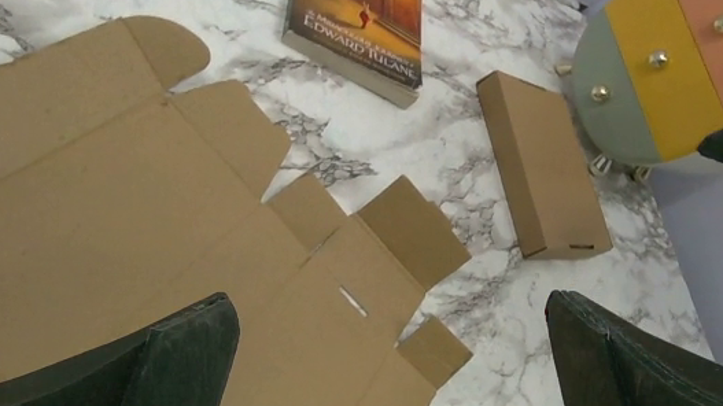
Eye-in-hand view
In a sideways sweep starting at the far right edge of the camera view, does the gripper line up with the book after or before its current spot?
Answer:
after
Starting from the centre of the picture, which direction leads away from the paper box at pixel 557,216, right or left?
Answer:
left
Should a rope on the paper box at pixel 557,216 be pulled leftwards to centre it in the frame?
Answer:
yes
